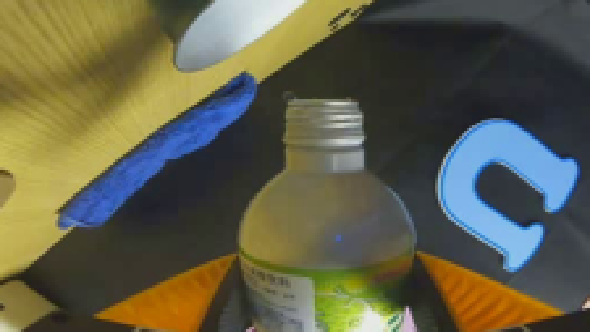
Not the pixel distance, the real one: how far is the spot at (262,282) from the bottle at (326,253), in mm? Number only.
27

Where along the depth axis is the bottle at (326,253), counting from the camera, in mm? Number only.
108

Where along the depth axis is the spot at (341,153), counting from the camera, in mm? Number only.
118

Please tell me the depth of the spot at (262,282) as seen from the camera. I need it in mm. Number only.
117

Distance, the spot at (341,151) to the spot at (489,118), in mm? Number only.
524

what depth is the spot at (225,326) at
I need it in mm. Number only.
104

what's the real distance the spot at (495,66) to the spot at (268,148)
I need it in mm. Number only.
410

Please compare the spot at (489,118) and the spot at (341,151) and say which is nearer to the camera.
spot at (341,151)

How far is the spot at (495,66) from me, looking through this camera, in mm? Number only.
506

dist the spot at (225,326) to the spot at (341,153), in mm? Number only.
74

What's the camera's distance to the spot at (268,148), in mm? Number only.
614

